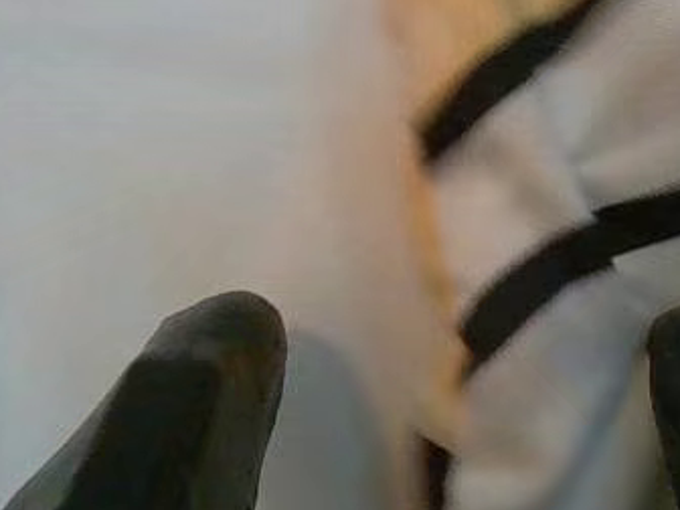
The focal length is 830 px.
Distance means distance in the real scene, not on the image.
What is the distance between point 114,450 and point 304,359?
0.050 meters

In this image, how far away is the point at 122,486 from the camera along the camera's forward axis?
0.212 ft

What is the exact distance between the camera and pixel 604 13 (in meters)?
0.100

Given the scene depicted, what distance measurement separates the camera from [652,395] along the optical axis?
95mm

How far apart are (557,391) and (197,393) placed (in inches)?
1.72

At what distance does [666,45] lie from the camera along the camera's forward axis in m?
0.097

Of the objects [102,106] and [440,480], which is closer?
[440,480]

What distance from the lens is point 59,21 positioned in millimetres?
135

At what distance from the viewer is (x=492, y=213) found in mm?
104

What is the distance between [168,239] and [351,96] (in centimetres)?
3.4

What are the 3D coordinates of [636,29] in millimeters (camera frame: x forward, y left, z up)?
(98, -36, 27)

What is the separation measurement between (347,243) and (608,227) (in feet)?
0.123

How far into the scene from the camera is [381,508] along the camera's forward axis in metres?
0.106

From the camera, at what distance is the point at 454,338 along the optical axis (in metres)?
0.106

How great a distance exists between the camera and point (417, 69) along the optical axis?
117 mm

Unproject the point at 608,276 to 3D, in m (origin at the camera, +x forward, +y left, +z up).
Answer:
(0.099, -0.033, -0.003)

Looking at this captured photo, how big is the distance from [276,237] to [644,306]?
0.173 feet

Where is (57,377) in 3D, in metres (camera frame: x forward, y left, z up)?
(0.121, 0.040, -0.018)

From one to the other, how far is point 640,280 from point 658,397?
14 mm

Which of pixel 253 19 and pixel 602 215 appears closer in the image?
pixel 602 215
